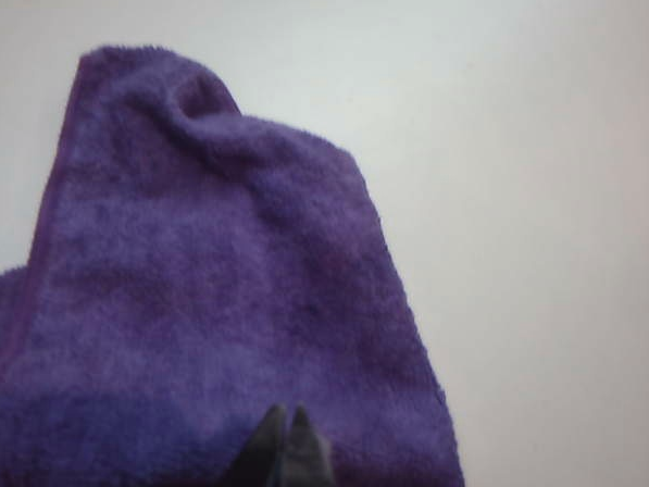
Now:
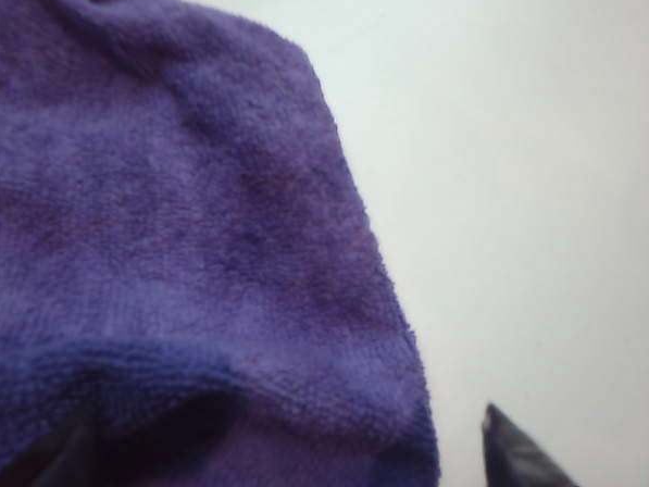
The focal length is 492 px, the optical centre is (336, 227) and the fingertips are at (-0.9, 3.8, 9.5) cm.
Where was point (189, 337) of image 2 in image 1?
[267, 393]
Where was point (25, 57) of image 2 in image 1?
[136, 159]
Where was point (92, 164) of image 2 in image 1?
[190, 249]
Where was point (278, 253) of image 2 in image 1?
[334, 323]
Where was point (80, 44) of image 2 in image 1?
[179, 150]
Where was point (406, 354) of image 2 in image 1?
[438, 409]
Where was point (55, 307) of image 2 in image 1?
[165, 363]
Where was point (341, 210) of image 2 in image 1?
[385, 289]
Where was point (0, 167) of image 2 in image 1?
[121, 251]
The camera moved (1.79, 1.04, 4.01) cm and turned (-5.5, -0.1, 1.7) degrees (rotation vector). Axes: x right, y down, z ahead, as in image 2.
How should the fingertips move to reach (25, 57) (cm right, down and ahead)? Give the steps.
Same point in image 1: (136, 159)
Lens distortion: small
With the camera's turn undone = (136, 159) rotated by (5.5, 0.1, -1.7) degrees = (131, 116)
Parallax in x = 131 - 25 = 106 px
Pixels from centre = 131 - 336 = -205 px
Depth = (focal length * move right - pixels from centre * move ahead) / parallax = (492 * 1.79 - (-205) * 4.01) / 106 = (880.68 - (-822.05)) / 106 = 1702.73 / 106 = 16.1 cm
Right of the camera = (x - centre x) * depth / focal length = (25 - 336) * 16.1 / 492 = -10.2 cm
Down from the camera = (y - centre y) * depth / focal length = (57 - 227) * 16.1 / 492 = -5.6 cm
Offset = (right, down, depth) - fingertips = (-10.2, -5.6, 16.1) - (-0.9, 3.8, 9.5) = (-9.3, -9.4, 6.6) cm
Between the fingers? no
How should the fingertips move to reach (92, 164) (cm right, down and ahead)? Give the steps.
Same point in image 1: (190, 249)
Lens distortion: small
With the camera's turn undone = (190, 249) rotated by (5.5, 0.1, -1.7) degrees = (191, 206)
Parallax in x = 191 - 92 = 99 px
Pixels from centre = 191 - 336 = -145 px
Depth = (focal length * move right - pixels from centre * move ahead) / parallax = (492 * 1.79 - (-145) * 4.01) / 99 = (880.68 - (-581.45)) / 99 = 1462.13 / 99 = 14.8 cm
Right of the camera = (x - centre x) * depth / focal length = (92 - 336) * 14.8 / 492 = -7.3 cm
Down from the camera = (y - centre y) * depth / focal length = (164 - 227) * 14.8 / 492 = -1.9 cm
Offset = (right, down, depth) - fingertips = (-7.3, -1.9, 14.8) - (-0.9, 3.8, 9.5) = (-6.4, -5.7, 5.3) cm
Between the fingers? no
